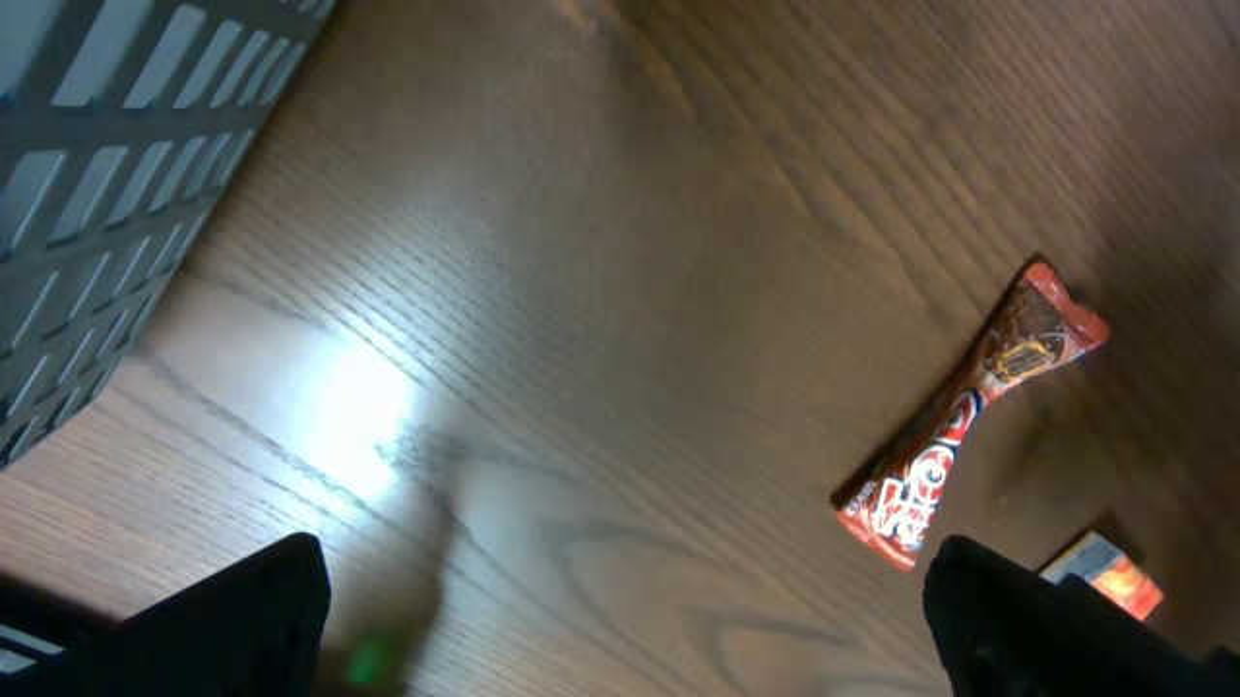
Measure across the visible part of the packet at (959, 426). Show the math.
Real span ≈ 17.1 cm
Opposite edges: (863, 540), (1068, 298)
Span in pixels = √((1068 − 863)² + (540 − 298)²) = 317 px
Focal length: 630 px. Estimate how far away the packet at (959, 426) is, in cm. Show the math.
Distance from the camera = focal length × real span / span in pixels = 630 × 17.1 / 317 = 34.0 cm
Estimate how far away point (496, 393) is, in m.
0.319
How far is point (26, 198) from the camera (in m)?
0.134
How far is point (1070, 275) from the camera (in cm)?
34.2
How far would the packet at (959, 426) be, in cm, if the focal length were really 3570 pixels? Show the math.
Distance from the camera = focal length × real span / span in pixels = 3570 × 17.1 / 317 = 192.6 cm
